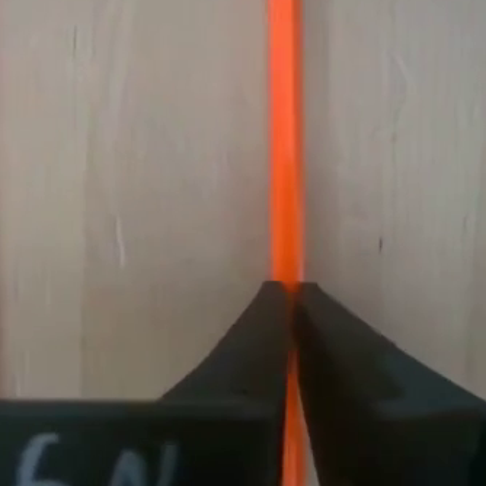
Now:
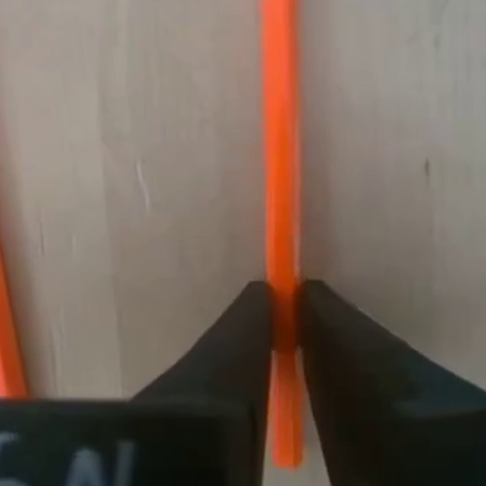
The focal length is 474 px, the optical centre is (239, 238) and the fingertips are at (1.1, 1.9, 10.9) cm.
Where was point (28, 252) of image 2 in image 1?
[1, 296]
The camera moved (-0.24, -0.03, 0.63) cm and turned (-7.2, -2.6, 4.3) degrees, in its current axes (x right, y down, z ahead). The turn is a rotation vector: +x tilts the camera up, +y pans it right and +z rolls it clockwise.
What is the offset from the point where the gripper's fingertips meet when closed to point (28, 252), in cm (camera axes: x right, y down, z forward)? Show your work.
In image 1: (1, 296)
Lens distortion: small
Corrected for the turn = (1, 296) rotated by (7.2, 2.6, -4.3) degrees = (32, 252)
Shift in x = 32 − 28 = 4 px, too small to triangulate
Estimated depth ≈ 9.5 cm
Right of the camera = (x − centre x) × depth ÷ focal length = (28 − 239) × 9.5 ÷ 474 = -4.2 cm
Down from the camera = (y − centre y) × depth ÷ focal length = (252 − 238) × 9.5 ÷ 474 = 0.3 cm
From the fingertips = (right, down, depth) − fingertips = (-4.2, 0.3, 9.5) − (1.1, 1.9, 10.9) = (-5.3, -1.6, -1.4) cm
Would the fingertips close on that exact spot? no
